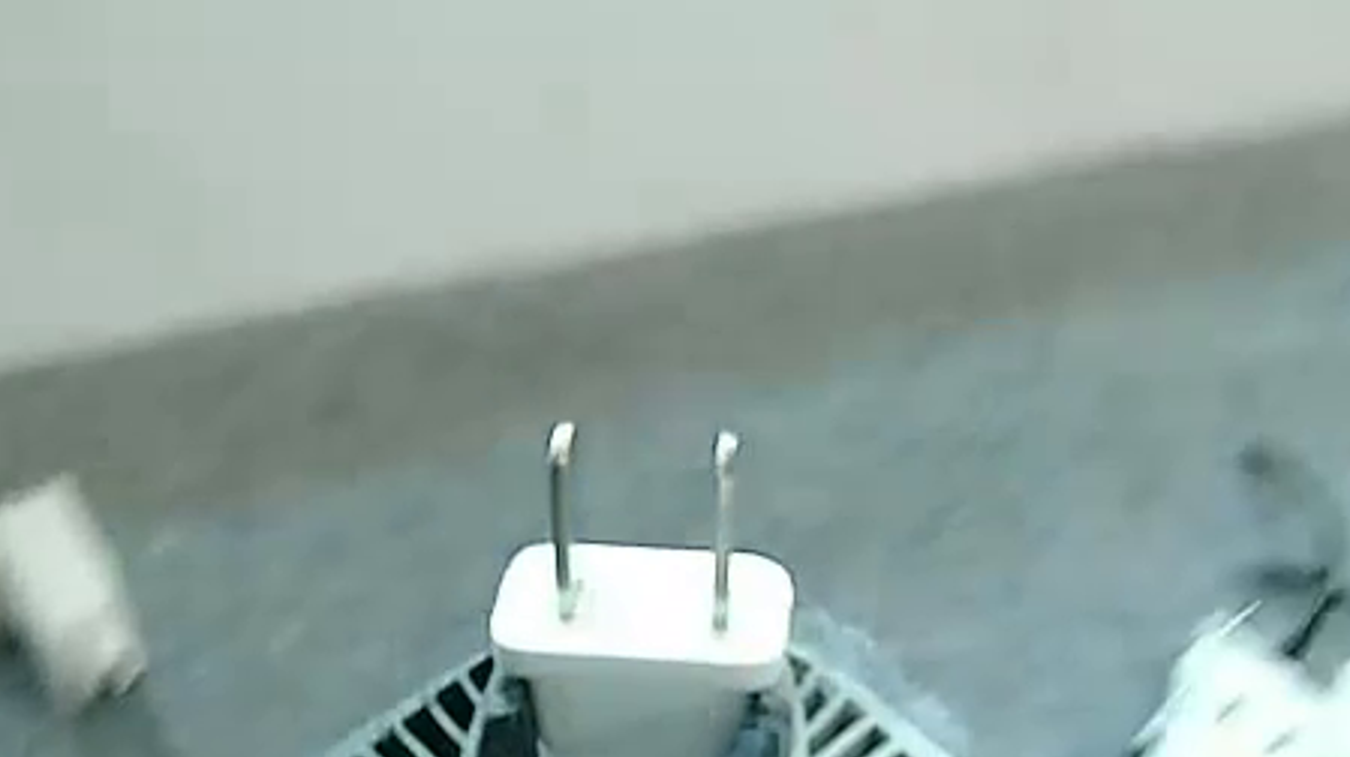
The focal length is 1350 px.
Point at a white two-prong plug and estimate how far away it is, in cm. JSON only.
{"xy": [641, 647], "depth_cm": 11.9}
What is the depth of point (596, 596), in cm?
12.4
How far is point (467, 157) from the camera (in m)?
0.44
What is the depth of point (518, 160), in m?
0.45
